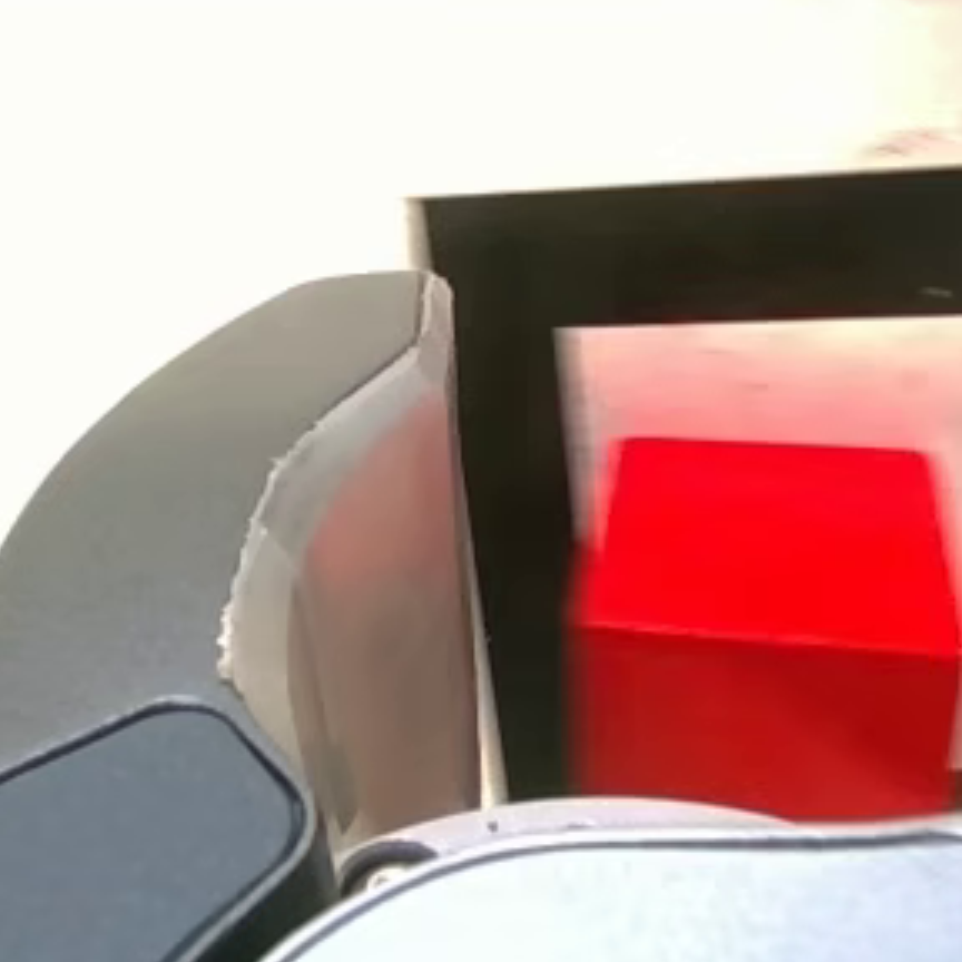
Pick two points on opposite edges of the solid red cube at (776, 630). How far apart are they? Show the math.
Physical size ≈ 4.0 cm
Opposite edges: (573, 621), (960, 639)
Size in pixels = √((960 - 573)² + (639 - 621)²) = 387 px
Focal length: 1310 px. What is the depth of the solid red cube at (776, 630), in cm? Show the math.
Depth = focal length × physical size / size in pixels = 1310 × 4.0 / 387 = 13.5 cm
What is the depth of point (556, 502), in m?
0.179
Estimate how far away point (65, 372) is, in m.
0.187
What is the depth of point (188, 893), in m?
0.063
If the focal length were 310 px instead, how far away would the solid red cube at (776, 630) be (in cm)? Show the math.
Depth = focal length × physical size / size in pixels = 310 × 4.0 / 387 = 3.2 cm
